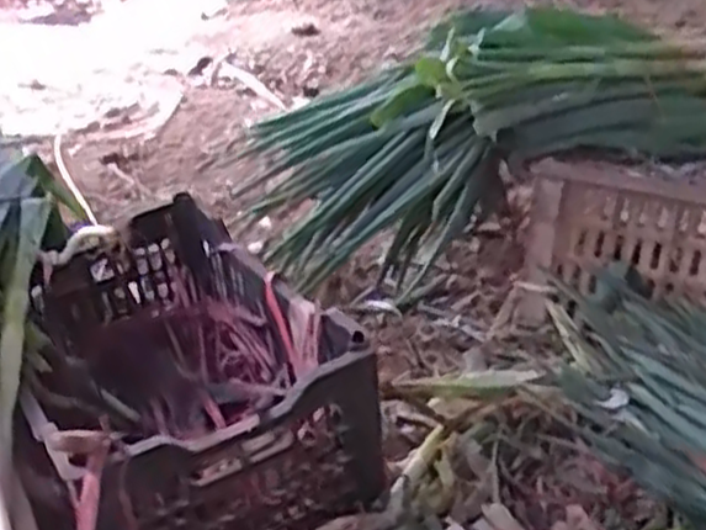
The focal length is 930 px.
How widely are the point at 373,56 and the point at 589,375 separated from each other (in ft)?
6.121

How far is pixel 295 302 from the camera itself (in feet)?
3.535

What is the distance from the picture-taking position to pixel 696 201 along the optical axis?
51.41 inches

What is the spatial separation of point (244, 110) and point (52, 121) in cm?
53.1

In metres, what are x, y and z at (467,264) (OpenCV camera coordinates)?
(0.207, -0.001, 1.697)

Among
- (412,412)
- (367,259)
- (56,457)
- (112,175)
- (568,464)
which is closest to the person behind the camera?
(56,457)

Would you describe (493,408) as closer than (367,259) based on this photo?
Yes

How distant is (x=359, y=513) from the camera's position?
102.7 cm

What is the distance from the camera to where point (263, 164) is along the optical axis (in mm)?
1612

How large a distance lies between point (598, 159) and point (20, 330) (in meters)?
0.838

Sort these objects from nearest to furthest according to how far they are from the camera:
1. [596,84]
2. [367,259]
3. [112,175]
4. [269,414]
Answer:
[269,414], [596,84], [367,259], [112,175]

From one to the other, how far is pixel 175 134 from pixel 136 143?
0.392 feet

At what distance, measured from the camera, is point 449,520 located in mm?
1026

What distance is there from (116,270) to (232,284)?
157mm

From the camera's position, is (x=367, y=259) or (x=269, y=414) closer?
(x=269, y=414)

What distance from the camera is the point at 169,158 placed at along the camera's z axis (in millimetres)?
2056

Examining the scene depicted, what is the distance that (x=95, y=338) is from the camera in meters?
1.265

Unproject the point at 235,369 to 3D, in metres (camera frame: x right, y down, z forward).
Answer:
(-0.147, 0.130, 1.171)

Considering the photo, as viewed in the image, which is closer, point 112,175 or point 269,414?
point 269,414

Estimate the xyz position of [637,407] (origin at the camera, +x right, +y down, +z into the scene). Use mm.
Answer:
(343, 171, 1139)

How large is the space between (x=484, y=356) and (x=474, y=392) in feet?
0.627

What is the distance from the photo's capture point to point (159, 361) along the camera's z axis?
131.6 centimetres

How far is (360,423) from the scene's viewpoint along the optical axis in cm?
99.6
